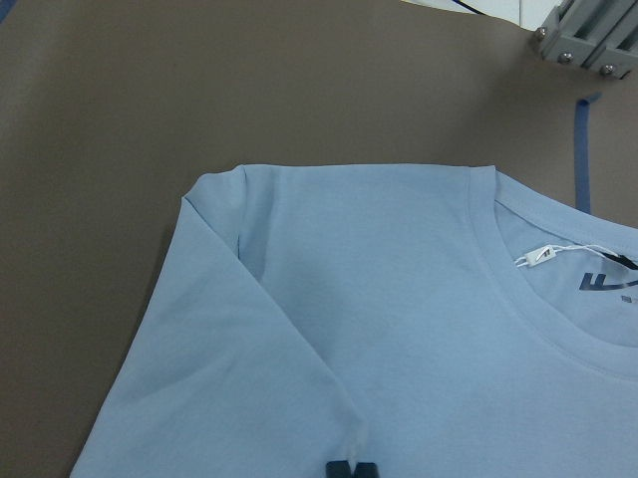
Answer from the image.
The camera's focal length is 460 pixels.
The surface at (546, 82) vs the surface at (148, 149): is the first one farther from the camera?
yes
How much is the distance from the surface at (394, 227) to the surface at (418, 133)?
2.9 inches
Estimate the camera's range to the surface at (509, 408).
9.3 inches
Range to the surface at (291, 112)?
11.7 inches
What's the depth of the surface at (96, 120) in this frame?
10.9 inches
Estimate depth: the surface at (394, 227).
10.7 inches
